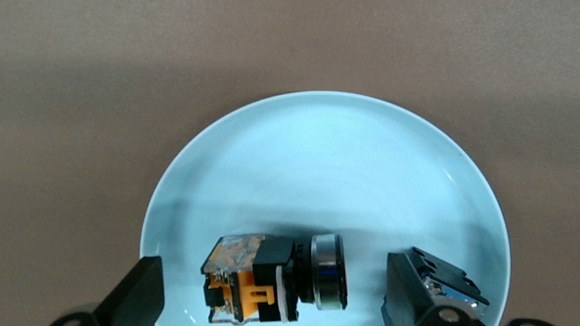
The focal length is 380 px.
Question: How far forward until the jaws are level with the orange switch seen at 273,279 in m? Answer in JSON.
Answer: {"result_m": 0.006}

Question: Looking at the image, does the pale blue plate seen at 329,164 sit to the right of the end effector? Answer in JSON.
Answer: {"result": true}

Question: 0.016 metres forward along the gripper axis — would that still leave it short of the pale blue plate seen at 329,164? Answer in JSON.
Answer: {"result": true}

Question: Seen from my wrist camera, is the orange switch seen at 273,279 above or below my line, and how far in m? Answer in JSON. Count down as positive.
Answer: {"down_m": 0.011}

